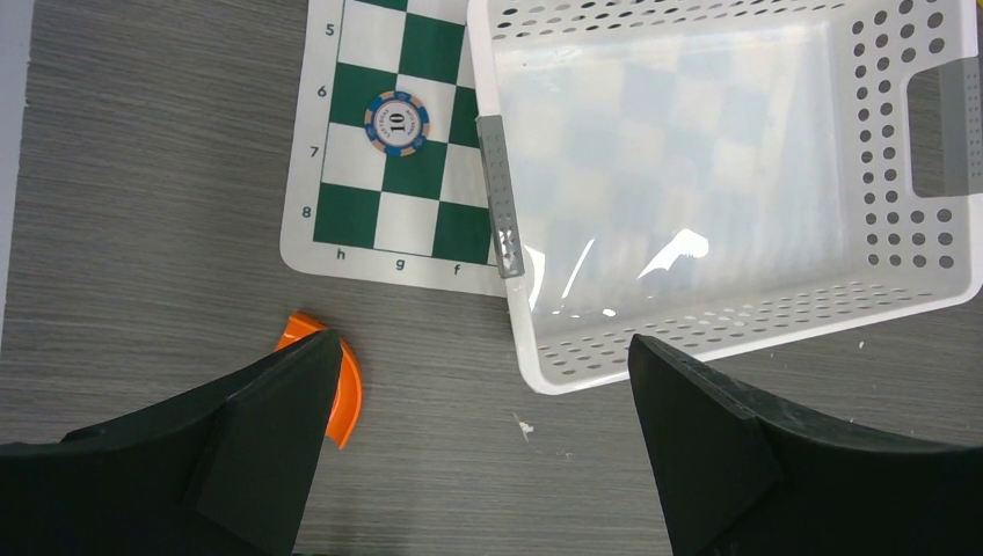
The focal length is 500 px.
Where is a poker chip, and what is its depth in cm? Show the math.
Position in the image: (398, 121)
Edge pixels: (364, 123), (429, 123)
Span in the image = 429 - 364 = 65 px
Actual span ≈ 4.0 cm
Distance from the camera = focal length · actual span / span in the image = 500 · 4.0 / 65 = 30.8 cm
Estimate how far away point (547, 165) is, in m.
0.33
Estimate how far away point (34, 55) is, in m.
0.28
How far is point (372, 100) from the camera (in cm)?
30.9
